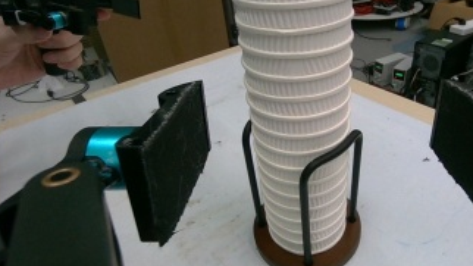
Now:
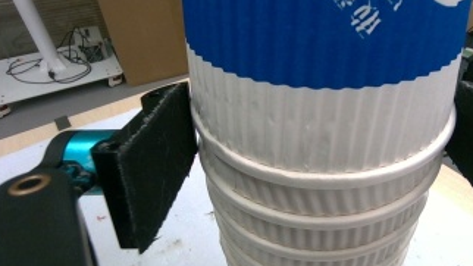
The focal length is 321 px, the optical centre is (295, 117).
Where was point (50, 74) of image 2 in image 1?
[49, 93]
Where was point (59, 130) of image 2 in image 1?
[76, 103]
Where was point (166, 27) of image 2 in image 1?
[160, 41]
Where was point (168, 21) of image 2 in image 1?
[161, 35]
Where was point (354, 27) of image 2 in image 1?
out of view
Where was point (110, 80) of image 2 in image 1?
hidden
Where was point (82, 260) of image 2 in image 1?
on the gripper
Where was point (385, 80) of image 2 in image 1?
out of view
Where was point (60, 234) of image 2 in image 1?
on the gripper
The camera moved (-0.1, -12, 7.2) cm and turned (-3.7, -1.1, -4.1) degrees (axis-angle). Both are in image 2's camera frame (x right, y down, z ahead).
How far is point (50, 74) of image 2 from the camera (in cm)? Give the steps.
Match in image 1: (49, 93)
Lens distortion: small
With the camera's turn undone = (49, 93) rotated by (3.7, 1.1, 4.1) degrees = (60, 55)
Parallax in y = 55 - 74 = -19 px
Pixels from centre = 55 - 117 = -62 px
Depth = (focal length * move down - pixels from centre * move ahead) / parallax = (321 * (-12) - (-62) * 7.2) / (-19) = (-3852 - (-446.4)) / (-19) = -3405.6 / (-19) = 179.2 cm
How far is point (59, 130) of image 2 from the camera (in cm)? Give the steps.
Match in image 1: (76, 103)
Lens distortion: small
With the camera's turn undone = (76, 103) rotated by (3.7, 1.1, 4.1) degrees = (86, 67)
Parallax in y = 67 - 130 = -63 px
Pixels from centre = 67 - 117 = -50 px
Depth = (focal length * move down - pixels from centre * move ahead) / parallax = (321 * (-12) - (-50) * 7.2) / (-63) = (-3852 - (-360)) / (-63) = -3492 / (-63) = 55.4 cm
